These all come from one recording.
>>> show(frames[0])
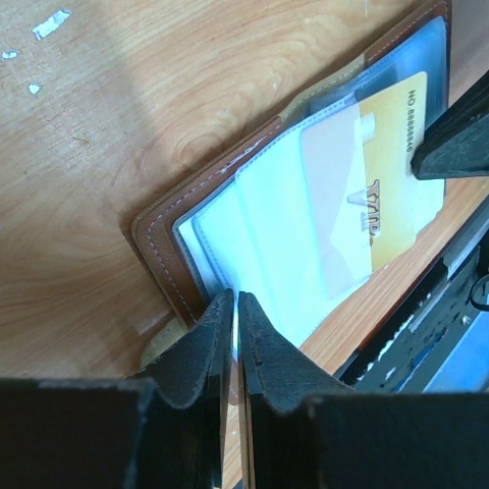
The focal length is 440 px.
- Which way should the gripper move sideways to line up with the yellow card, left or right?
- right
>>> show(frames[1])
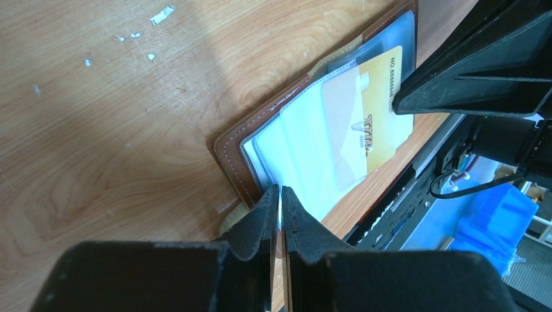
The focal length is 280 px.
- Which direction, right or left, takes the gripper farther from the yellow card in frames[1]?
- left
